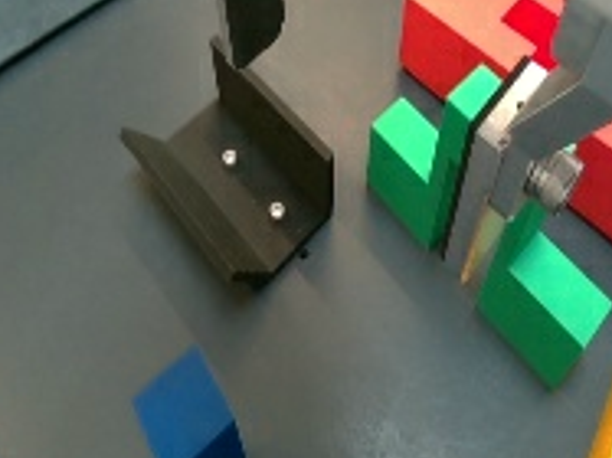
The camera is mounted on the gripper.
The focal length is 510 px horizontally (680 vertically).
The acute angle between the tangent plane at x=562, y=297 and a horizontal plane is 0 deg.
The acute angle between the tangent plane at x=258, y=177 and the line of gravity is 89 deg.
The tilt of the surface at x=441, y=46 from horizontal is 89 deg.
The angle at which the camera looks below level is 55 deg.
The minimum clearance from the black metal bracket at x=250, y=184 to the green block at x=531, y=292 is 10cm.
